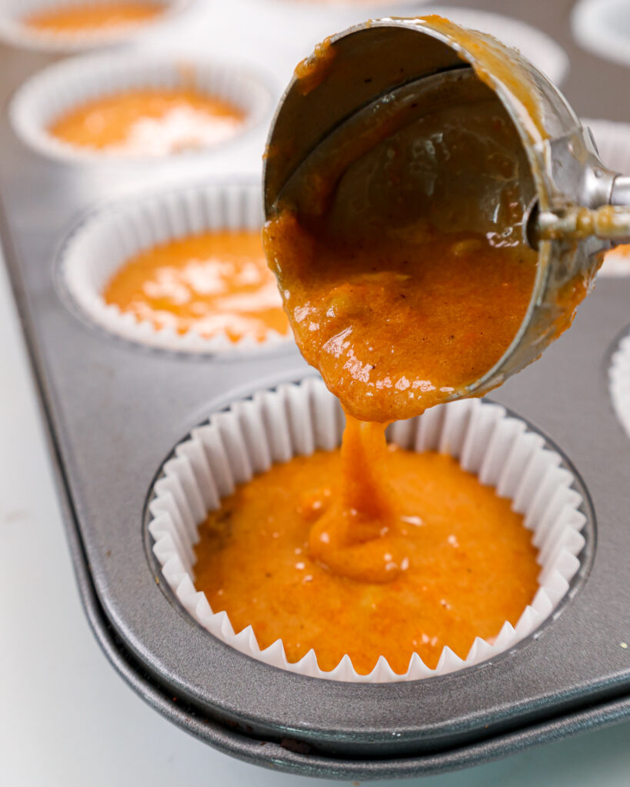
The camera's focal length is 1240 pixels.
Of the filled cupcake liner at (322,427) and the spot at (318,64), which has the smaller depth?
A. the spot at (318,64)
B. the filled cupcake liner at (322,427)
A.
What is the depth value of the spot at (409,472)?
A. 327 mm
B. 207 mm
B.
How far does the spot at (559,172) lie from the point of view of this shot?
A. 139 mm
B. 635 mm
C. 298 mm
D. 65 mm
A.
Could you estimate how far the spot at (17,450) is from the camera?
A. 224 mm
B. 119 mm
A.
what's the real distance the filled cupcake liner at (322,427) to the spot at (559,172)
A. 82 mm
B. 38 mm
A.
